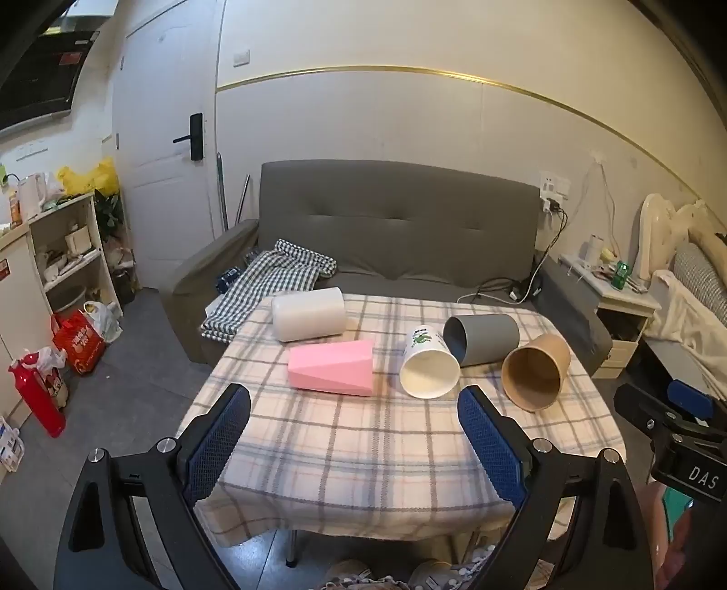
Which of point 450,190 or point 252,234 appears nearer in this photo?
point 450,190

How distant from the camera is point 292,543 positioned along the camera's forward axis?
20.36 inches

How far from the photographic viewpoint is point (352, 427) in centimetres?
29.0

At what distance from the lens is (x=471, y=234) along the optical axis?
984mm

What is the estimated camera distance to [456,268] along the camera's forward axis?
1039 mm

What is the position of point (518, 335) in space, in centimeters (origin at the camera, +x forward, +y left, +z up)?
(35.6, -24.0, -3.6)

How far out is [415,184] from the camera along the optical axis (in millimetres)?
956

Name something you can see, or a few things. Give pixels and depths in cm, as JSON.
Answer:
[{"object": "brown paper cup", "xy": [536, 370], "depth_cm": 34.9}, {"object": "plaid-covered table", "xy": [354, 445], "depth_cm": 26.9}, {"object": "white cylinder", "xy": [308, 314], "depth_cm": 38.9}, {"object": "white printed cup", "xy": [430, 366], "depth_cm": 31.4}, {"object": "grey sofa", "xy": [395, 227], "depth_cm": 102.8}, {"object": "pink faceted cup", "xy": [331, 368], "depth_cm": 30.4}]

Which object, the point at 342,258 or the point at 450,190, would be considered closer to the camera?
the point at 450,190

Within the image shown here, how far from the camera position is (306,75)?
860 millimetres

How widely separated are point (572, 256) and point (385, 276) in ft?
3.11

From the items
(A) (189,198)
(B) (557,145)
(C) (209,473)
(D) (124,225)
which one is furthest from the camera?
(D) (124,225)

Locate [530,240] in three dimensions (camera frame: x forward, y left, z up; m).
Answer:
(0.944, -0.713, 0.283)

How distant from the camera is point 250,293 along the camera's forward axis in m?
0.86

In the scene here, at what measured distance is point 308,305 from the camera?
390 mm

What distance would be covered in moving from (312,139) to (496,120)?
78.1cm

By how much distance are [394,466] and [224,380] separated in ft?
0.78

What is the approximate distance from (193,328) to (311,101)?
3.312 ft
